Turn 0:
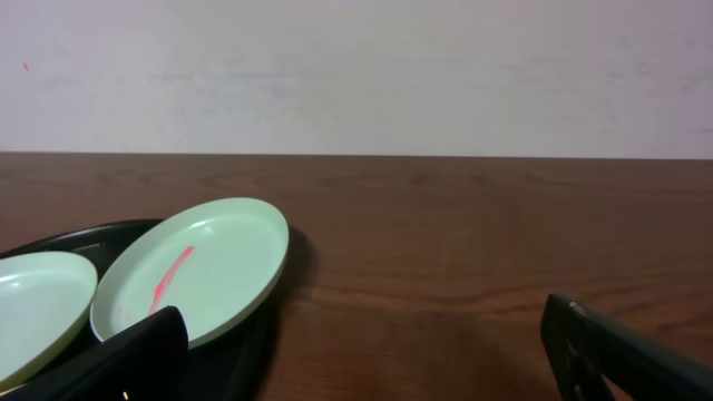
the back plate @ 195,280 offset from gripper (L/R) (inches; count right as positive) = -6.0
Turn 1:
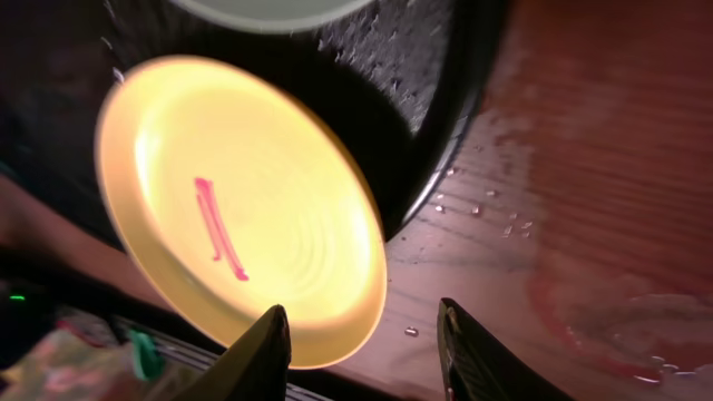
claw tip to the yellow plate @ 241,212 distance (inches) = 5.5
